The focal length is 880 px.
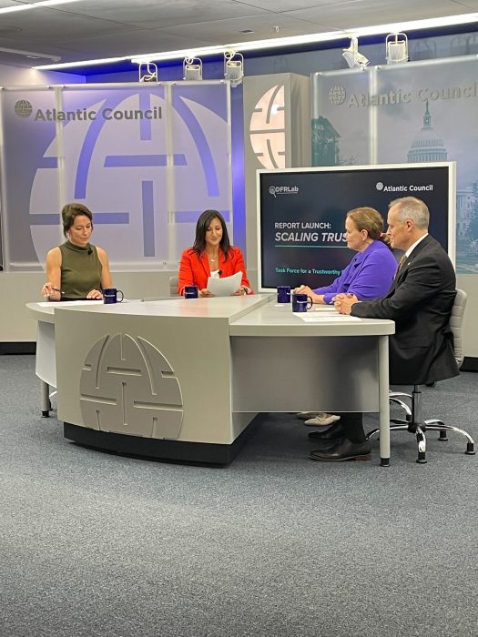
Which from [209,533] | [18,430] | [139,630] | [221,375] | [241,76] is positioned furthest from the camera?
[241,76]

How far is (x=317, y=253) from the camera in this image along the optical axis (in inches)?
252

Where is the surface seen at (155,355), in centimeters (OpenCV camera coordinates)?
(-43, 19, 453)

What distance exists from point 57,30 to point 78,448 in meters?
5.06

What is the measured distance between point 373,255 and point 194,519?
6.72 ft

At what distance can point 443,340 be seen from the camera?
4.63 meters

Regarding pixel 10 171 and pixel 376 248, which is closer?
pixel 376 248

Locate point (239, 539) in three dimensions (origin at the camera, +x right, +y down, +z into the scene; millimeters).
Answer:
(4, 918, 3639)

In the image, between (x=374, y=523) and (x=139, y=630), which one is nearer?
(x=139, y=630)

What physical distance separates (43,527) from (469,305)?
173 inches

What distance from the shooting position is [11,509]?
4.06 metres

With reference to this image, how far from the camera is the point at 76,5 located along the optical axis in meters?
7.43

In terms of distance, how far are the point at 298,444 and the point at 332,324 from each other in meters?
1.02

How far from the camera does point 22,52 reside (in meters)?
9.75

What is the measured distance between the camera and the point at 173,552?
3.49 metres

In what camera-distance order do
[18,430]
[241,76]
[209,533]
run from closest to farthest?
1. [209,533]
2. [18,430]
3. [241,76]

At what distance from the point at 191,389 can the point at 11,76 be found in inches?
287

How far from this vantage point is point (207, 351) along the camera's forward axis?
14.5ft

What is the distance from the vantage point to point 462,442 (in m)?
5.05

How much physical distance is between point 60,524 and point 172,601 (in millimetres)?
969

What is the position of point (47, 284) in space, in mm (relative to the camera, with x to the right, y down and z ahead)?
(-1313, -235, 6012)

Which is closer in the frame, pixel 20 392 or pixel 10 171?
pixel 20 392

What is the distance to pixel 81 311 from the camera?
4.83 meters
